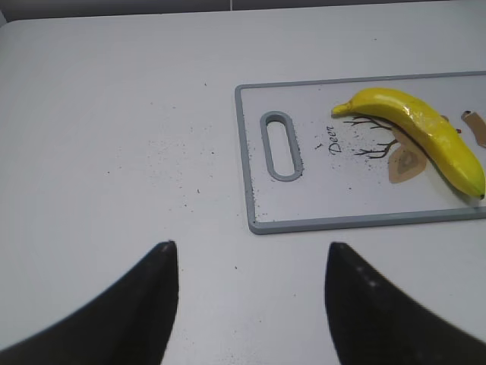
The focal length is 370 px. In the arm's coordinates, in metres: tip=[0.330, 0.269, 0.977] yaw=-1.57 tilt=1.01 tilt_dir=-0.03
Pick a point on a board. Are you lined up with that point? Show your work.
Board: at (319, 199)
Where the gripper would land if it went straight down: below the image
Offset right in the image ≈ 0.084 m
Offset up in the image ≈ 0.169 m
Image right, in the arm's axes = (cos(yaw), sin(yaw)) = (cos(-1.57), sin(-1.57)) = (0.001, -1.000)
Image up, in the arm's axes = (-sin(yaw), cos(yaw)) = (1.000, 0.001)
Move = offset right × image right + offset up × image up = 0.084 × (0.001, -1.000) + 0.169 × (1.000, 0.001) = (0.169, -0.084) m
New position = tip + move = (0.330, 0.269) + (0.169, -0.084) = (0.499, 0.185) m
Distance to move = √(0.169² + (-0.084)²) = 0.189 m
Lined up (within 0.02 m)? 0.189 ≥ 0.02, so no
